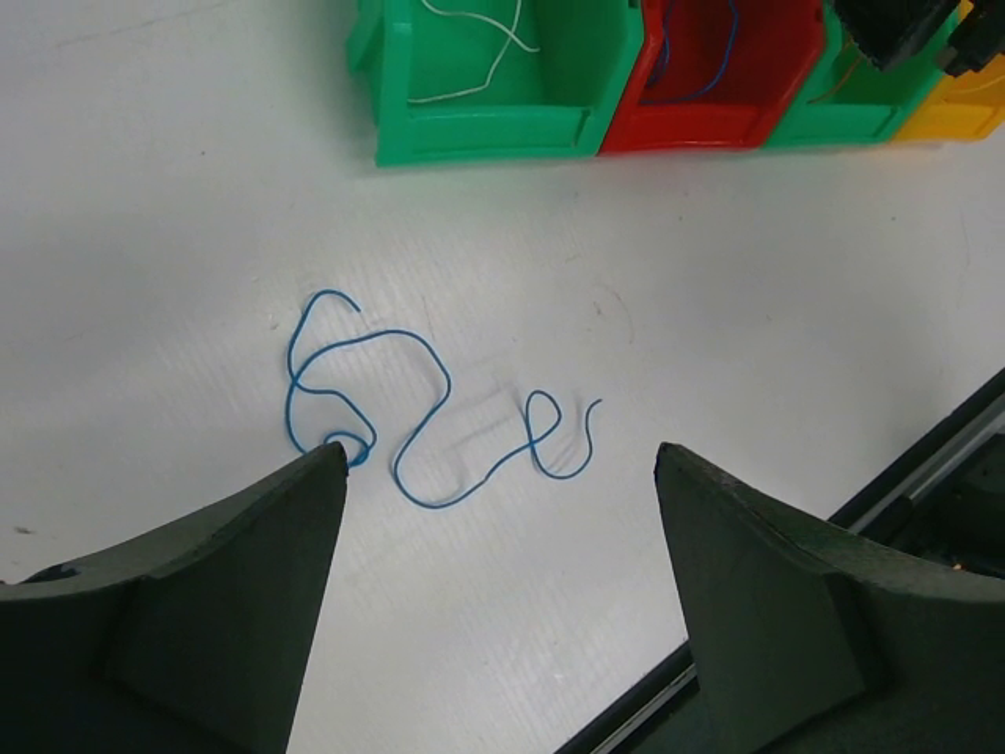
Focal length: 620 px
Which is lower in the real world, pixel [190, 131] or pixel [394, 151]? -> pixel [190, 131]
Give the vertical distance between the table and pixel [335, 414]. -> roughly 0.0 cm
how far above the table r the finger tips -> roughly 18.1 cm
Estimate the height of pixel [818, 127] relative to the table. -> roughly 3.9 cm
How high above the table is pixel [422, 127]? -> roughly 4.2 cm
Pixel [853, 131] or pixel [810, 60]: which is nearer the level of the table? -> pixel [853, 131]
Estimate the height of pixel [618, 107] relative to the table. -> roughly 5.1 cm
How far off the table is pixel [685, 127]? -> roughly 3.9 cm
